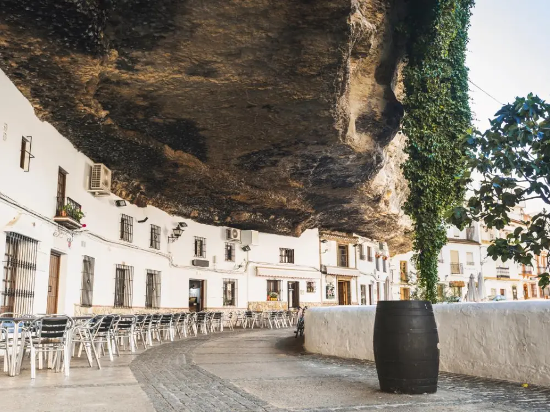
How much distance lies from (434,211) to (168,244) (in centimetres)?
943

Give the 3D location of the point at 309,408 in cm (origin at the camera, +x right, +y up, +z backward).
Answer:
(30, -175, -442)

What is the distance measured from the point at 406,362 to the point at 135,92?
6737 millimetres

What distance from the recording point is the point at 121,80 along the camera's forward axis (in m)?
8.84

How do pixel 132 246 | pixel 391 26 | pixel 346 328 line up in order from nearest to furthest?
pixel 346 328
pixel 391 26
pixel 132 246

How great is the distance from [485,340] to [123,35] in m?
6.52

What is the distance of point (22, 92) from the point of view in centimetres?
919

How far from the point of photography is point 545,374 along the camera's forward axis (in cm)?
553

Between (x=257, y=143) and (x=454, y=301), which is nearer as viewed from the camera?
(x=257, y=143)

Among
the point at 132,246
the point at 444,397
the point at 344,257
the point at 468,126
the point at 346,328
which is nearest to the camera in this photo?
the point at 444,397

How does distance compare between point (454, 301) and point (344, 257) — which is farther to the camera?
point (344, 257)

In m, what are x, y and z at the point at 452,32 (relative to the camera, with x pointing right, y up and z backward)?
(3.99, 3.90, -11.52)

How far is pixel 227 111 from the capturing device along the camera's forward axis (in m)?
10.2

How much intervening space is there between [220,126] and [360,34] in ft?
12.0

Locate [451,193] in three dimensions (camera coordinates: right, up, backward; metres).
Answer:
(4.04, 0.30, -11.70)

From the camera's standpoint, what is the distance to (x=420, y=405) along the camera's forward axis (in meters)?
4.56

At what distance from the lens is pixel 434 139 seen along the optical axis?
462 inches

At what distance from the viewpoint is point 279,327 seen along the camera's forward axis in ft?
64.3

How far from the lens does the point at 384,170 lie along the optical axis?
17.4 meters

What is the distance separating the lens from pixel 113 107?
994 centimetres

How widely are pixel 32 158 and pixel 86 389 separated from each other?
18.5 ft

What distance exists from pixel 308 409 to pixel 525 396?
227 cm
